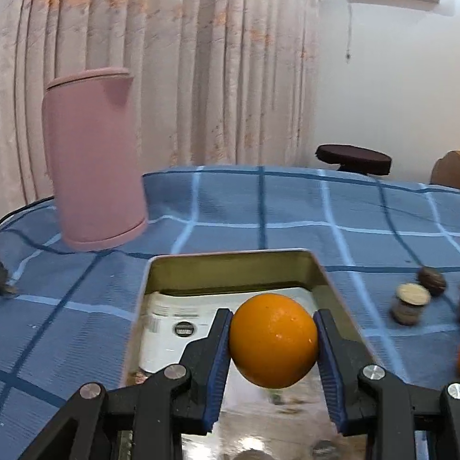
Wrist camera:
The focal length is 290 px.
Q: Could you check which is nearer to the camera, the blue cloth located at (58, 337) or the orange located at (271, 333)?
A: The orange sits closer.
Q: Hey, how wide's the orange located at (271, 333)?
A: About 3.2cm, judging by the image.
